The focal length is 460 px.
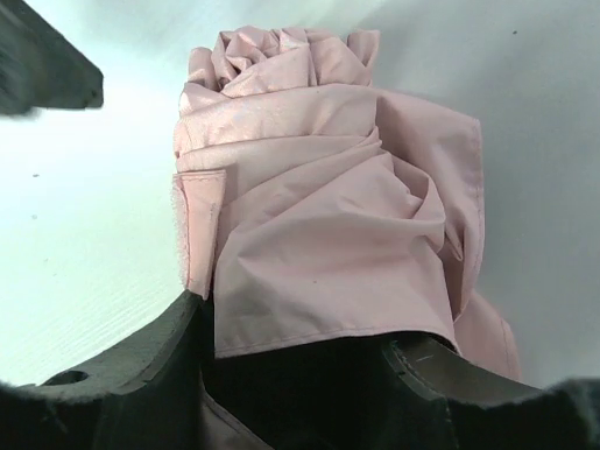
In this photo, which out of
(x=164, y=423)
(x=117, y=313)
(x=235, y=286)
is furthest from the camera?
(x=117, y=313)

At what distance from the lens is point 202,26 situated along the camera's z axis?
19.0cm

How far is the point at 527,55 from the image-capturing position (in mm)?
140

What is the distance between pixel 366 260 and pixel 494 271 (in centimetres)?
5.6

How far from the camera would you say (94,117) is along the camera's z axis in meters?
0.211

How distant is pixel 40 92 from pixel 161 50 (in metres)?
0.072

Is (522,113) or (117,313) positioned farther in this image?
(117,313)

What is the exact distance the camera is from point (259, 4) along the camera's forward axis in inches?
7.04

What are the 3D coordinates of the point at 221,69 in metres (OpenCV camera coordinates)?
(-0.022, -0.044, 0.129)

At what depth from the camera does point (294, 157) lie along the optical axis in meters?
0.112

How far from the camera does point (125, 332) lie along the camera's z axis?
19.6 centimetres

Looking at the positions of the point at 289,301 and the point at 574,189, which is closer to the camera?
the point at 289,301

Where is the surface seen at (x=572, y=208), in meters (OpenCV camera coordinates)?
(0.078, -0.005, 0.133)

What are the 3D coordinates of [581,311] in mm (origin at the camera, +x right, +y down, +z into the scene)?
(80, 25, 130)

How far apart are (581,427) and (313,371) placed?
0.083 meters

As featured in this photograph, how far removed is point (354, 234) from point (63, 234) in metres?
0.168

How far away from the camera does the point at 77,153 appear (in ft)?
0.702

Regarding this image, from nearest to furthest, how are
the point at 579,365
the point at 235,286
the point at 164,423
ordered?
the point at 164,423, the point at 235,286, the point at 579,365

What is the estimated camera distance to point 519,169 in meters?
0.139

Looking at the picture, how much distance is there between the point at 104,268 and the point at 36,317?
5.3 cm

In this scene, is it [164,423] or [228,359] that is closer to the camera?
[164,423]

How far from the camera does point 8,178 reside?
234mm

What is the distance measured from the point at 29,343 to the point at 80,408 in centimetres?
21.0
